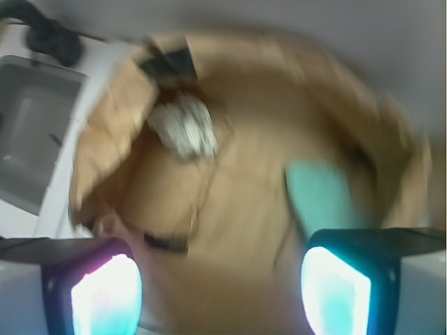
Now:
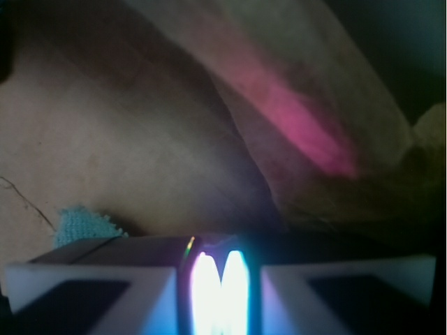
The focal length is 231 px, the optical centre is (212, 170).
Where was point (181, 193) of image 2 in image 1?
[310, 153]
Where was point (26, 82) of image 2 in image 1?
[241, 136]
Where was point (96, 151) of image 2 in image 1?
[276, 150]
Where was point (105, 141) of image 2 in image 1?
[277, 146]
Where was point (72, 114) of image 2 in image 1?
[263, 141]
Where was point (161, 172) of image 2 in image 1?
[300, 148]
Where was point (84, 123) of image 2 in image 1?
[268, 142]
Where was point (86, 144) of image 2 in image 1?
[272, 149]
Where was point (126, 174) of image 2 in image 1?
[289, 154]
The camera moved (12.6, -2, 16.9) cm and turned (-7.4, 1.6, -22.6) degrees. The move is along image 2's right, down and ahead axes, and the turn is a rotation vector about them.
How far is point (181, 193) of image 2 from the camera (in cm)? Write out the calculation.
Same point in image 1: (310, 153)
Lens distortion: small
Without the rotation = (310, 153) rotated by (7.4, -1.6, 22.6) degrees = (308, 162)
Shift in x = 308 − 181 = 127 px
Pixels from centre = 308 − 212 = 96 px
Depth = (focal length × move right − pixels from centre × move ahead) ÷ shift = (231 × 12.6 − 96 × 16.9) ÷ 127 = (2910.6 − 1622.4) ÷ 127 = 1288.2 ÷ 127 = 10.1 cm
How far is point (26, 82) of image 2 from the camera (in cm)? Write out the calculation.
Same point in image 1: (241, 136)
Lens distortion: too large to triangulate
Depth ≈ 9.3 cm
